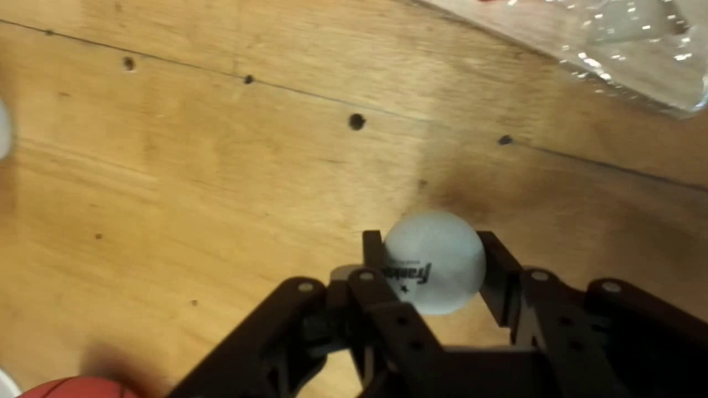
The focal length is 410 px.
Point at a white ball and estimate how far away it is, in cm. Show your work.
Pixel: (445, 257)
Endpoints: (396, 223), (471, 298)
Size in the image = sqrt((471 - 396)**2 + (298 - 223)**2) = 106 px
Actual size ~ 3.8 cm
Depth = focal length * actual size / size in the image = 410 * 3.8 / 106 = 14.7 cm
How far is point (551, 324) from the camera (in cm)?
9.5
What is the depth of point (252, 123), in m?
0.242
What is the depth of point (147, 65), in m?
0.258
